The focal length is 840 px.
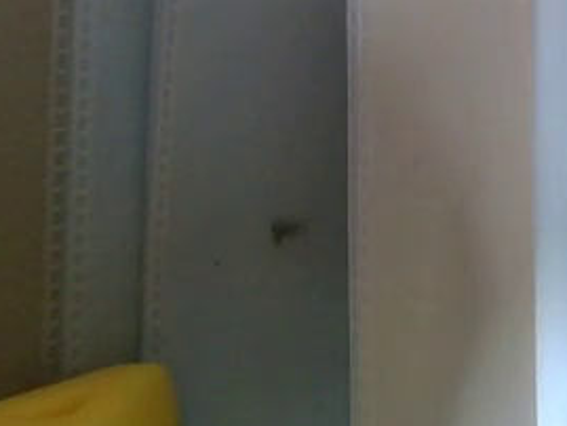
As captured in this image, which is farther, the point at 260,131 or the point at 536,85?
the point at 536,85

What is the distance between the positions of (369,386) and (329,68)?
0.040 metres

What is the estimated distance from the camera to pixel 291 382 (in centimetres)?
10.9

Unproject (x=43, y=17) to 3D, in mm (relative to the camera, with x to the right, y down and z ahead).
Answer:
(-26, -22, 96)

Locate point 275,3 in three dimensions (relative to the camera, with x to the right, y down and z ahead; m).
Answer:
(-0.001, -0.026, 0.103)

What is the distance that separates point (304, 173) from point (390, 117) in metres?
0.017

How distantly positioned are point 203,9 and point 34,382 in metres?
0.046

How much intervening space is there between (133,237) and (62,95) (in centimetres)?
1.8

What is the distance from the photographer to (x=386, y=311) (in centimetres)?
9.3

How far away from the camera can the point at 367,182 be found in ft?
0.295

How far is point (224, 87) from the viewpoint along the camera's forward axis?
10.2 centimetres

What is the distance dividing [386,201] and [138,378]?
0.104 ft

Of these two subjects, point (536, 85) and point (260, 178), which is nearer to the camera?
point (260, 178)

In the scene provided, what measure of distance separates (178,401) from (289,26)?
4.7 centimetres

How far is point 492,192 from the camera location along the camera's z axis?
0.381 feet

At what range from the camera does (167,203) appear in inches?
4.01

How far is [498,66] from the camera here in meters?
0.117

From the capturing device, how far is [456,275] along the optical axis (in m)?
0.106

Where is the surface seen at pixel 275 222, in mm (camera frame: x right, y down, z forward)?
(-1, 1, 106)

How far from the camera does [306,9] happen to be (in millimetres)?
105
